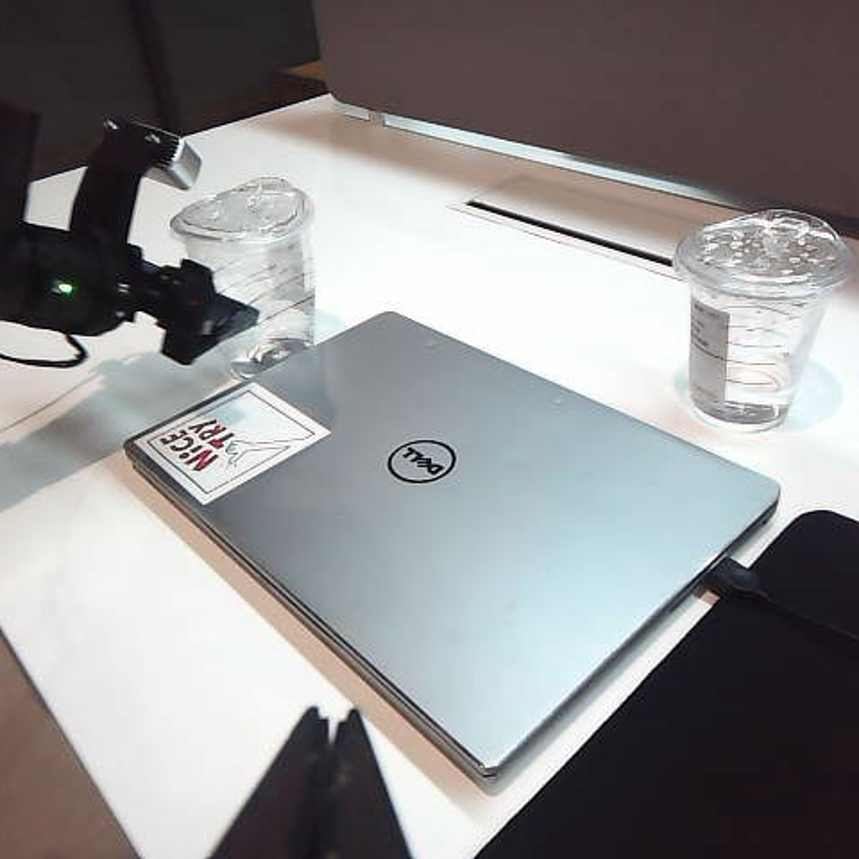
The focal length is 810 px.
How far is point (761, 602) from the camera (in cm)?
38.8
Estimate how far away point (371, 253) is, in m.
0.776
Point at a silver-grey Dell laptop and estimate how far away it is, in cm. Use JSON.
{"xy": [464, 519], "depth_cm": 43.2}
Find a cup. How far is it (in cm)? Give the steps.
Location: (763, 272)
Edge pixels: (759, 213), (784, 417)
Apparent size = √((784 - 759)² + (417 - 213)²) = 206 px
Real size ≈ 12.4 cm
Depth = focal length × real size / apparent size = 810 × 12.4 / 206 = 48.8 cm
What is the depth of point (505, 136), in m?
0.960
